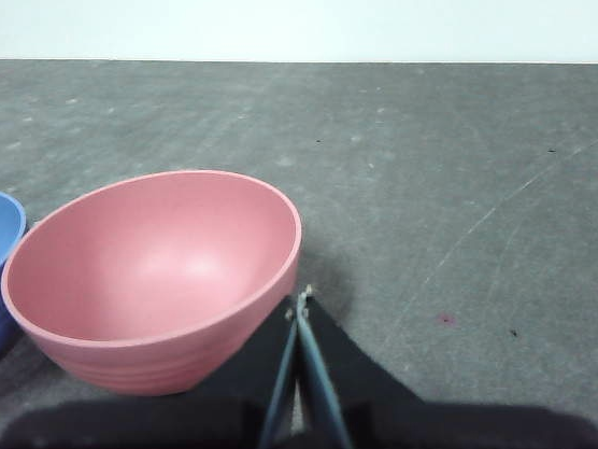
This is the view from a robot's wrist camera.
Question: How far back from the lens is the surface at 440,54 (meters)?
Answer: Roughly 0.702 m from the viewpoint.

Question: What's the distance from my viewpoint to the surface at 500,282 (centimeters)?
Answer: The depth is 31.5 cm.

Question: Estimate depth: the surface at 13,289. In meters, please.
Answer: Looks like 0.234 m.

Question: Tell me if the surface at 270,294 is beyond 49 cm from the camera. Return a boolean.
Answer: false

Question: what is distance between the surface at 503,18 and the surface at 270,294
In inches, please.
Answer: Looks like 24.1 in.

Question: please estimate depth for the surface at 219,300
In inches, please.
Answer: It's roughly 12.1 in from the lens.

